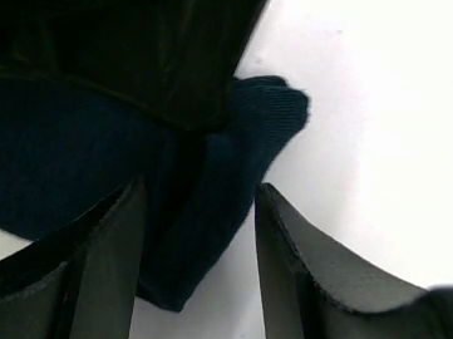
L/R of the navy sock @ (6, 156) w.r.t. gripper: left
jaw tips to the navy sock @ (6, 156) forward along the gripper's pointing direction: 0.020 m
